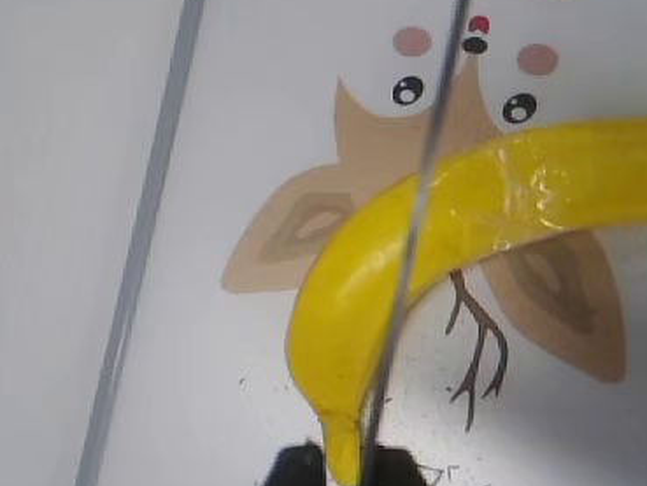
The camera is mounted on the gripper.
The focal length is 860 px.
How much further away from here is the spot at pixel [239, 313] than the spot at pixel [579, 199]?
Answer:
5.6cm
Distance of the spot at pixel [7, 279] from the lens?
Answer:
34.1cm
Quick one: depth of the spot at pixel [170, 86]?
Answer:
32.7cm
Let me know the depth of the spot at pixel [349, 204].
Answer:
30.4cm
